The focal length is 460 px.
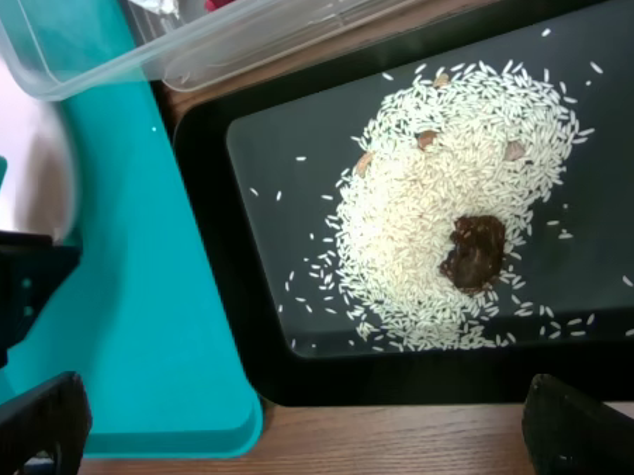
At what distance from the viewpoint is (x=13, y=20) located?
19.9 cm

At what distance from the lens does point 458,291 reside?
0.265m

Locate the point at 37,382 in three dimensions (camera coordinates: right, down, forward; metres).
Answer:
(-0.267, 0.139, 0.426)

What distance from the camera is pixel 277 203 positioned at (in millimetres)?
289

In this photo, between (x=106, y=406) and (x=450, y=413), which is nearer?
(x=450, y=413)

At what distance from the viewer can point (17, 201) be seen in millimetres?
357

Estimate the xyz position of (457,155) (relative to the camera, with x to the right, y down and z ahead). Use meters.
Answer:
(0.074, -0.044, 0.244)

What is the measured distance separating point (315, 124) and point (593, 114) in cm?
14.1

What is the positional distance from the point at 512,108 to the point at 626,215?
7.7 cm

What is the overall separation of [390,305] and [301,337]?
69mm

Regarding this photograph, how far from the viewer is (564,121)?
0.225m

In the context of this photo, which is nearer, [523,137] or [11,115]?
[523,137]

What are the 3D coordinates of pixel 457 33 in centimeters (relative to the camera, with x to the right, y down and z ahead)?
(7.0, -10.2, 22.7)

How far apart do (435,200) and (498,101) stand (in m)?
0.059

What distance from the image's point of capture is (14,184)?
1.162 feet

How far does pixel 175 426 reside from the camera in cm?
38.0

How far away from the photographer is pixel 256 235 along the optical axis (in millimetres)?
300

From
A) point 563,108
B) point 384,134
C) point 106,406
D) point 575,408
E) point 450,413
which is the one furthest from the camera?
point 106,406

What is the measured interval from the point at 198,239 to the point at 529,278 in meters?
0.211

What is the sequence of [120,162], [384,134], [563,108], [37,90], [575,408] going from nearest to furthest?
[575,408] → [37,90] → [563,108] → [384,134] → [120,162]

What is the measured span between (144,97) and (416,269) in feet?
0.690

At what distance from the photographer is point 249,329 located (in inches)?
12.00
